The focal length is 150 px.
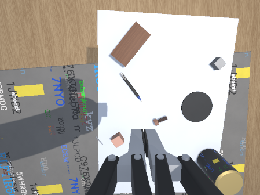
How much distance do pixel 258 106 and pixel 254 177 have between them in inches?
31.06

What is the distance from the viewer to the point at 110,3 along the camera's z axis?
1231mm

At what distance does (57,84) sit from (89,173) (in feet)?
0.966

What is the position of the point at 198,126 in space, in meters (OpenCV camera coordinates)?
(0.214, 0.090, 0.461)

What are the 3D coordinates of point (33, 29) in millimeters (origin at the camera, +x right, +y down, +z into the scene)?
(-798, -565, 1269)

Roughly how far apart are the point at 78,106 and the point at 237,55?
48.2 centimetres

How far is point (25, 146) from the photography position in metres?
0.468

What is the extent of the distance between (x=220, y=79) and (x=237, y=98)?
0.084 metres

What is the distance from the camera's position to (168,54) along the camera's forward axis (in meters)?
0.416

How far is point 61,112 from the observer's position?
448 millimetres

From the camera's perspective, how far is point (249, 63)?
0.423 m

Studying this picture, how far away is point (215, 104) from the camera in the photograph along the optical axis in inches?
17.60

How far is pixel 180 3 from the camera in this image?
1.234m

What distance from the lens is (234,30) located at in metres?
0.404

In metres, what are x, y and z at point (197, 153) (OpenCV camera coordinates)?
(0.218, 0.179, 0.480)

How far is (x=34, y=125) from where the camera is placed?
454 mm

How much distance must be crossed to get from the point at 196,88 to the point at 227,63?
0.367ft
